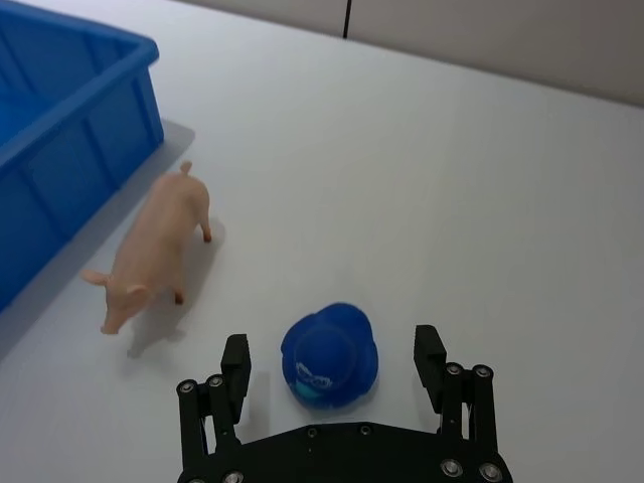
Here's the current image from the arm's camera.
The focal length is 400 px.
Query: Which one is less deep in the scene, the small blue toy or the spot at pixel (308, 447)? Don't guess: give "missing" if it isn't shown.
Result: the spot at pixel (308, 447)
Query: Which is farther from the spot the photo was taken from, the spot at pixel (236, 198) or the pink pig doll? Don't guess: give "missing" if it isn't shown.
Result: the spot at pixel (236, 198)
